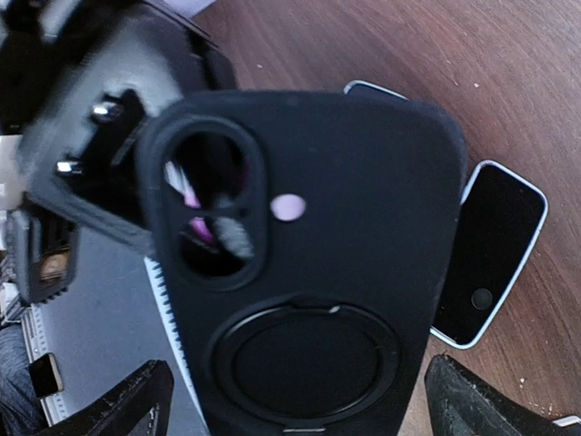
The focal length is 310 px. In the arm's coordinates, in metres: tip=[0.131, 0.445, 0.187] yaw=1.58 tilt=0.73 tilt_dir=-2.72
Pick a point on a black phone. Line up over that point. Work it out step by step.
Black phone: at (503, 213)
Spot straight below the gripper: (300, 380)
Gap right in the image ≈ 0.124 m
Gap up in the image ≈ 0.083 m
Image right, in the arm's axes = (cos(yaw), sin(yaw)) = (cos(1.58), sin(1.58)) = (-0.009, 1.000)
Image up, in the arm's axes = (-sin(yaw), cos(yaw)) = (-1.000, -0.009)
Move = gap right · image right + gap up · image up = 0.124 · (-0.009, 1.000) + 0.083 · (-1.000, -0.009) = (-0.084, 0.123) m
Goal = tip + move = (0.131, 0.445) + (-0.084, 0.123) = (0.047, 0.568) m
Length of the move = √((-0.084)² + 0.123²) = 0.149 m
Already lined up (within 0.02 m)? 0.149 ≥ 0.02, so no
